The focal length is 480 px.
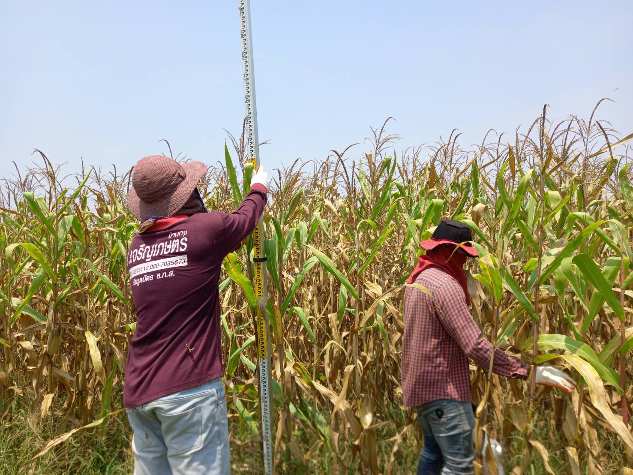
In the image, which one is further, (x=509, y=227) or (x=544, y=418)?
(x=544, y=418)

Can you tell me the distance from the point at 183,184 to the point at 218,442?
3.84ft

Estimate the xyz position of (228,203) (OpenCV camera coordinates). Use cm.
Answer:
(-60, -23, 326)

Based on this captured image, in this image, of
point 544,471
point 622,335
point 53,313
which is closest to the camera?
point 622,335

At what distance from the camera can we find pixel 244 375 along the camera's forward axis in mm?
3557

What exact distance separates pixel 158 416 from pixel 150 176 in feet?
3.43

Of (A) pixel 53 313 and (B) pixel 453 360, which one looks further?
(A) pixel 53 313

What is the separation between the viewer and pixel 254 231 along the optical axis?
8.39ft

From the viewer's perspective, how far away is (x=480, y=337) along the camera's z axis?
215 cm

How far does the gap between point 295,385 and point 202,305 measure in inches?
36.7

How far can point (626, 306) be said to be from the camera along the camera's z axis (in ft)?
9.67

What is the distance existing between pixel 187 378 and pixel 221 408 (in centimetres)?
23

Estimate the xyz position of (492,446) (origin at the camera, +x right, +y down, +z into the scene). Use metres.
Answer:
(0.82, 0.97, 2.22)

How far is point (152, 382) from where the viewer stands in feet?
6.70

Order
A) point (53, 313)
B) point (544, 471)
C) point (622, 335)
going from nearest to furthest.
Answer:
point (622, 335) → point (544, 471) → point (53, 313)

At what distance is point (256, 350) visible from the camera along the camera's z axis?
116 inches

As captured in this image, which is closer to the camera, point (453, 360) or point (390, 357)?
point (453, 360)

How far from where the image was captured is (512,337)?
2.84 meters

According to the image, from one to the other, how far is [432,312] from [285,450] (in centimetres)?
124

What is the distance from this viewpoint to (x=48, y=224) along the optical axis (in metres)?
2.98

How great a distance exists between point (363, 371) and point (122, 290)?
1.87 meters

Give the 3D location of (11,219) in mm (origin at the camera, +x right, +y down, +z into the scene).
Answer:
(-2473, -144, 3881)

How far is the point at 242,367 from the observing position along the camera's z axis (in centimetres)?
354
